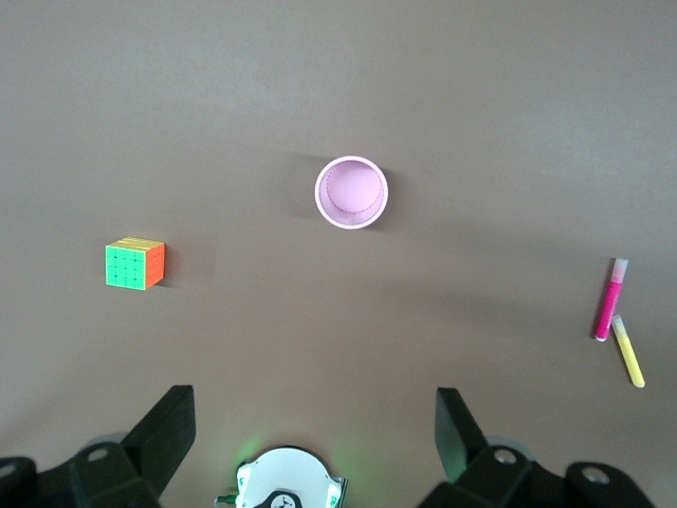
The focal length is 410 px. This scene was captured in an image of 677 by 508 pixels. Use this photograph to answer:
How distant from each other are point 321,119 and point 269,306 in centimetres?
29.8

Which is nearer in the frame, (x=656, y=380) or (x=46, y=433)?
(x=656, y=380)

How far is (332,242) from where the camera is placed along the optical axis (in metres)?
0.625

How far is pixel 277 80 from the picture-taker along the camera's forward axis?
0.570 meters

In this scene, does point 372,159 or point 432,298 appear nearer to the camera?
point 372,159

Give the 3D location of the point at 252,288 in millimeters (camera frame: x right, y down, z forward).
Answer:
(-142, 47, 652)

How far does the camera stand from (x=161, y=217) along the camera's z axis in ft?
2.072

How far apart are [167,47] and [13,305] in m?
0.501

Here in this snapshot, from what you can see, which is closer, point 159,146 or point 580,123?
point 580,123

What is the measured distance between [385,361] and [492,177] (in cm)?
33.0

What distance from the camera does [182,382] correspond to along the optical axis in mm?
705

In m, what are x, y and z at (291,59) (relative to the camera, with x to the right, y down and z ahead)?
(-0.069, -0.274, 0.562)

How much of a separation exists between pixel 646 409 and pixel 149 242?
0.840 m

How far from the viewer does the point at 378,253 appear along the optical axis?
24.60 inches

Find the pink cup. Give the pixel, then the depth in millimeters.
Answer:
(350,193), 598 millimeters

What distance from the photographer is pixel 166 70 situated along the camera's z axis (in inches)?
22.66

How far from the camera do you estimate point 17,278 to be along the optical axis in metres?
0.672

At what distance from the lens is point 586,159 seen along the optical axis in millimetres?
572
